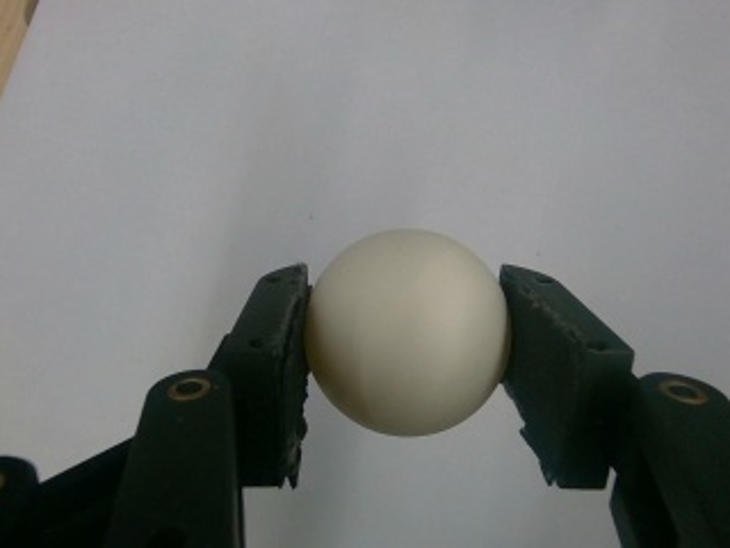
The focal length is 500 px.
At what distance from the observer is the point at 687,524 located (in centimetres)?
4.7

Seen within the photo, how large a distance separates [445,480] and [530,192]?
0.155 meters

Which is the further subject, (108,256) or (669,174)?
(108,256)

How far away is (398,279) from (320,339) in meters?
0.016

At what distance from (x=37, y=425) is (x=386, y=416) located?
0.947 ft

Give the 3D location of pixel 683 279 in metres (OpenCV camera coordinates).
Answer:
(0.158, 0.003, 0.245)

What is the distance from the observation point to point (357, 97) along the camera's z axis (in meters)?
0.297

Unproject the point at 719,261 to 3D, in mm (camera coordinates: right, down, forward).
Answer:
(175, -6, 245)

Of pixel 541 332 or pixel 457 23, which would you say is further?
pixel 457 23

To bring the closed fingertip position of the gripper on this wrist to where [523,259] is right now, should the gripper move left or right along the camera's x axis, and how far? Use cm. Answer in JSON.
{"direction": "right", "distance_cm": 7.4}

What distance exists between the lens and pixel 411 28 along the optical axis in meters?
0.302

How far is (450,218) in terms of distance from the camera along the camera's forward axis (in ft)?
0.887

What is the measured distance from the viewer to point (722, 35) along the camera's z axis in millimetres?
271

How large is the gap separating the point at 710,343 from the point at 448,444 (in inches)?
5.30

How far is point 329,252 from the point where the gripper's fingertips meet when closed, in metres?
0.168

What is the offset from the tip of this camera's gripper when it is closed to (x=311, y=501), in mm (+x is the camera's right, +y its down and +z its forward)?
(-36, 108, 135)

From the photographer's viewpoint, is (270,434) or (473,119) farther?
(473,119)

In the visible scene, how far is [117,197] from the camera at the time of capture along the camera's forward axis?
0.307 meters

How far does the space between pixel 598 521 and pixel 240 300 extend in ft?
0.689

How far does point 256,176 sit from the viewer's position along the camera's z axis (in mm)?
295

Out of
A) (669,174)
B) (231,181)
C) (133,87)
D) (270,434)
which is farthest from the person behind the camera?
(133,87)

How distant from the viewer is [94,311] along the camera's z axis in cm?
29.1

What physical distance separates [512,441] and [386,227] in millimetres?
128

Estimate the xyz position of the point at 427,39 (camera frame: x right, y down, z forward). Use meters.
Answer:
(0.038, -0.142, 0.299)

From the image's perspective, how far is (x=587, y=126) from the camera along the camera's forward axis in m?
0.271

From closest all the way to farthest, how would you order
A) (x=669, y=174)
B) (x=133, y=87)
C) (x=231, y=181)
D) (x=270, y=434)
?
(x=270, y=434) → (x=669, y=174) → (x=231, y=181) → (x=133, y=87)

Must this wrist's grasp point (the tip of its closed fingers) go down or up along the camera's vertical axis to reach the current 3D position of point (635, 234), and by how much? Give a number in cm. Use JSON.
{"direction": "up", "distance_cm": 2.7}
